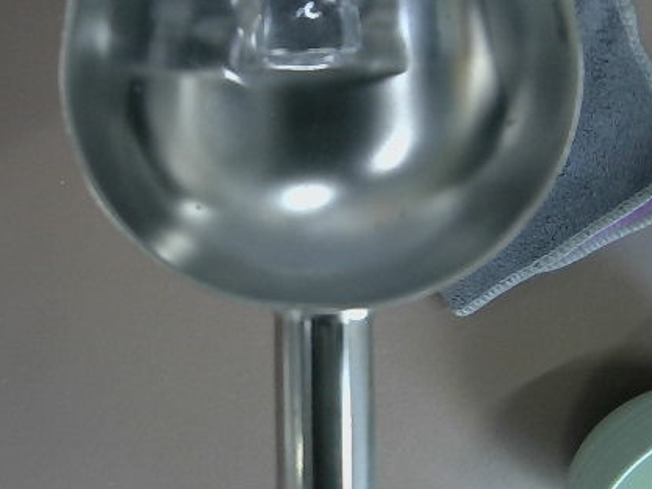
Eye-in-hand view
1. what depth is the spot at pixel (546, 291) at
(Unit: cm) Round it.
35 cm
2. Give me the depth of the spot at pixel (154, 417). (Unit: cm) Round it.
34 cm
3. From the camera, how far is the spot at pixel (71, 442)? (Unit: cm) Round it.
33 cm
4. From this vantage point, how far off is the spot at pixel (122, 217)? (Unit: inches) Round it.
5 in
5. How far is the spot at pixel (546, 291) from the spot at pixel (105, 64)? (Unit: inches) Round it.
11 in
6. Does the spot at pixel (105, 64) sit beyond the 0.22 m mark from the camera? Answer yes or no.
no
